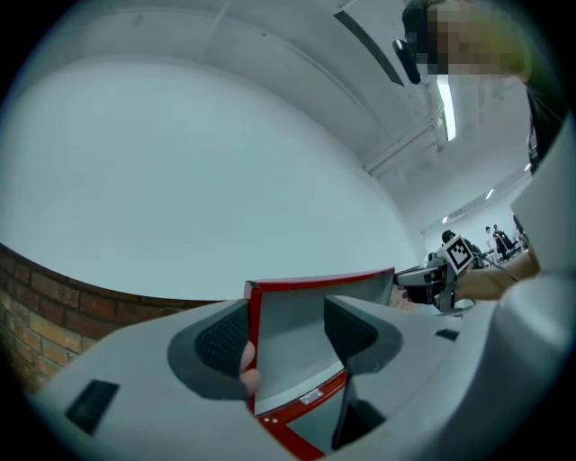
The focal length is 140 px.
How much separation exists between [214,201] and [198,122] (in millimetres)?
350

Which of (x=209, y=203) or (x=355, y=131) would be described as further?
(x=355, y=131)

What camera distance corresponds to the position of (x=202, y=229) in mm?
248

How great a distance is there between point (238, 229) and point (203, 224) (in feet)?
0.243

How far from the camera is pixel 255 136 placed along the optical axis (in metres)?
0.493

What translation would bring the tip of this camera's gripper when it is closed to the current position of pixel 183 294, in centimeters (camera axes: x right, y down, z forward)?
(-18.5, 5.6, 7.3)

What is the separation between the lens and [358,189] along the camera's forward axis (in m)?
1.001

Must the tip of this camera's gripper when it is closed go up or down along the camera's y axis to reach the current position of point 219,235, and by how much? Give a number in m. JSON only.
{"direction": "up", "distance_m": 0.043}

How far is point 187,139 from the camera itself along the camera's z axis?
0.302 meters

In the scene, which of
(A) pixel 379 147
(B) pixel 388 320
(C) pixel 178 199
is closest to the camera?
(B) pixel 388 320

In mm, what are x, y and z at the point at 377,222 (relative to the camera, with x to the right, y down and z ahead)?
(704, -60, 956)

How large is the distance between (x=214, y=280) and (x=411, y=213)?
12.154 feet

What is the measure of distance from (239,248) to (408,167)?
130.12 inches

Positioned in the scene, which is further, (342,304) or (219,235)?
(219,235)

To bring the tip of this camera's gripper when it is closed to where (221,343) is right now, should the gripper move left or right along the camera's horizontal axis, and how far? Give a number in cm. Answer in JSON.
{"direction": "left", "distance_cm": 4.3}

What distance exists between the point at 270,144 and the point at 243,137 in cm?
12.6

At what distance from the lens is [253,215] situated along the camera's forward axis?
33.4 centimetres

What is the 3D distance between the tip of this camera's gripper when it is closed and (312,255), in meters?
0.295

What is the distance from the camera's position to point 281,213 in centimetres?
39.3

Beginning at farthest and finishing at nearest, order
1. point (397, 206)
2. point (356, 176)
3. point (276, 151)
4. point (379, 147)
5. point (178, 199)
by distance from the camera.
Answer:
point (397, 206), point (379, 147), point (356, 176), point (276, 151), point (178, 199)

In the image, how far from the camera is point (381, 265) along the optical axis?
69.0 cm

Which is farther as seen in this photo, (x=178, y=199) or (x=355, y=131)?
(x=355, y=131)

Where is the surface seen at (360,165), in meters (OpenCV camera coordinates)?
(0.973, -0.878, 1.599)

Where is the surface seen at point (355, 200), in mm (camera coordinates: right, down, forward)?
(443, -199, 834)

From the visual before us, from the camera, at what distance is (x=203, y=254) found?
232 millimetres

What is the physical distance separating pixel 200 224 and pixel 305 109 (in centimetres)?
165.4

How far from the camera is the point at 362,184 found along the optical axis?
3.847 feet
